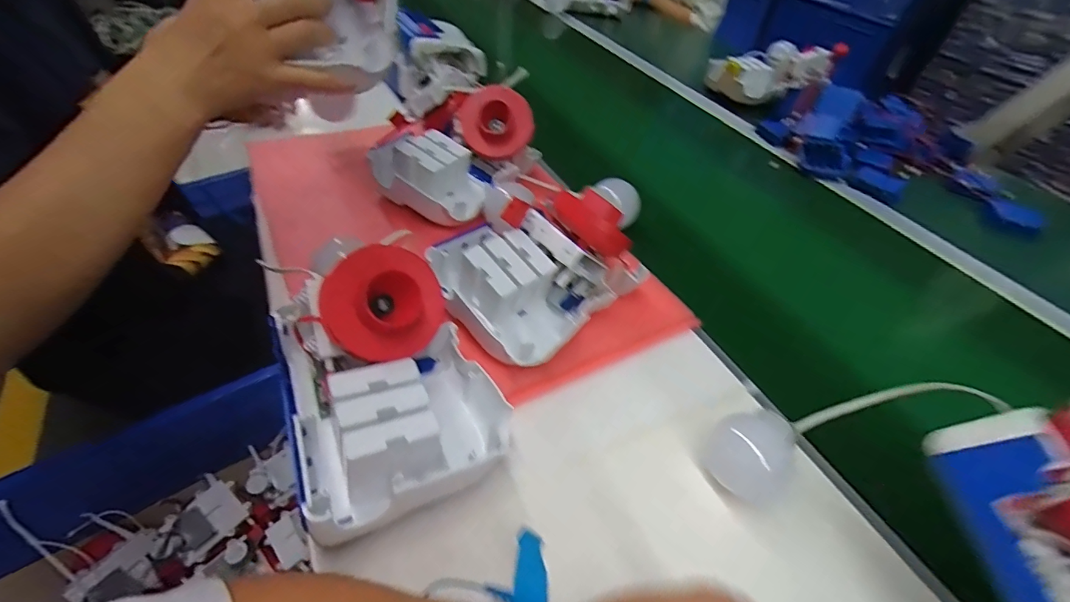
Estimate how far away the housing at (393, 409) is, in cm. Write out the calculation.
Edges: (314, 273), (316, 541)
Actual span ≈ 19.4 cm
Apparent span = √((316 − 314)² + (541 − 273)²) = 268 px
Focal length ≈ 450 px
Depth = focal length × actual span ÷ apparent span = 450 × 19.4 ÷ 268 = 32.6 cm
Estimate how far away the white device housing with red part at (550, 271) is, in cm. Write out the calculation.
Edges: (434, 271), (648, 271)
Actual span ≈ 20.6 cm
Apparent span = 648 − 434 = 214 px
Depth = focal length × actual span ÷ apparent span = 450 × 20.6 ÷ 214 = 43.3 cm
